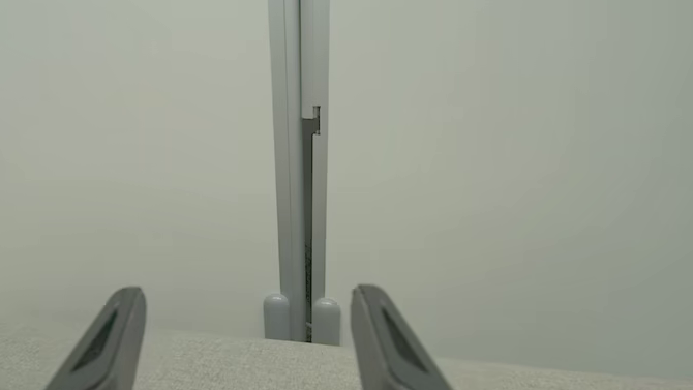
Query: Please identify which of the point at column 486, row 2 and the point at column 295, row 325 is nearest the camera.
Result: point at column 486, row 2
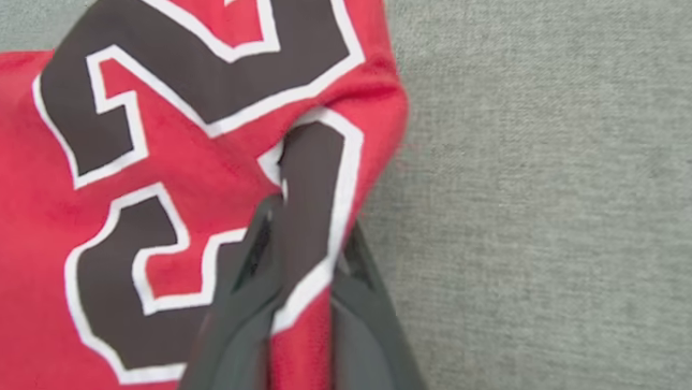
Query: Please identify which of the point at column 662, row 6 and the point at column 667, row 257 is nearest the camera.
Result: point at column 667, row 257
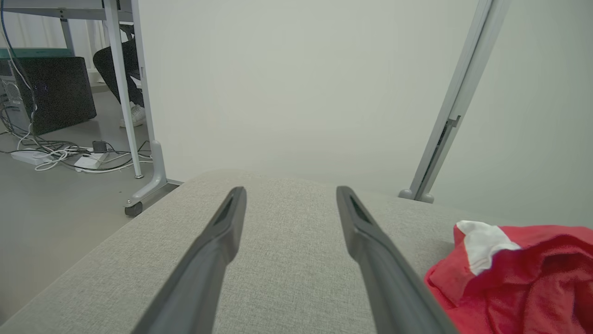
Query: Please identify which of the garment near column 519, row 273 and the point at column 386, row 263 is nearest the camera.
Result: point at column 386, row 263
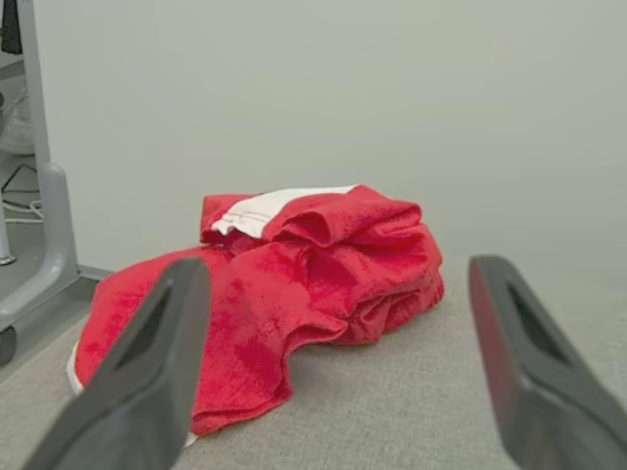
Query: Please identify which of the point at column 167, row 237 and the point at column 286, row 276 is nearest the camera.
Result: point at column 286, row 276
